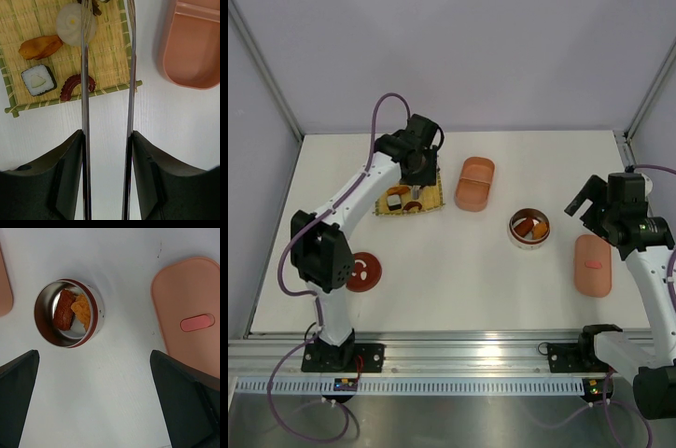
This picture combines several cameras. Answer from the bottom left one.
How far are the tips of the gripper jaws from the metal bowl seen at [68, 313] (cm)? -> 21.4 cm
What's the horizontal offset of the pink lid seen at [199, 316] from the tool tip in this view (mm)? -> 154 mm right
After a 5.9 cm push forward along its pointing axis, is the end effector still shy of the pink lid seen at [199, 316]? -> yes
